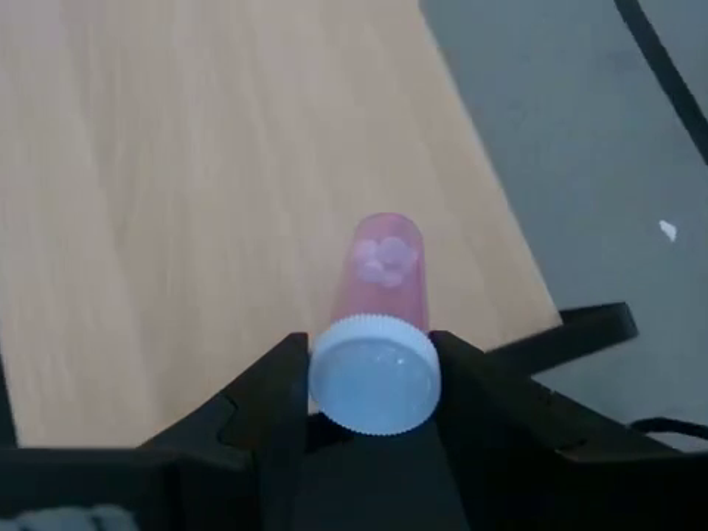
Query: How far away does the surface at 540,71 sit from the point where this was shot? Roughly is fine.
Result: 140 cm
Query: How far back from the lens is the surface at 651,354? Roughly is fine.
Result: 123 cm
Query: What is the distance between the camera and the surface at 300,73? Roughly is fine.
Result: 20 cm
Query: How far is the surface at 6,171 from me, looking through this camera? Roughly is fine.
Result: 18 cm
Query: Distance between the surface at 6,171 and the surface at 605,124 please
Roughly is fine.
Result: 151 cm
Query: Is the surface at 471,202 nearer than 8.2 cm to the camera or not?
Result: nope
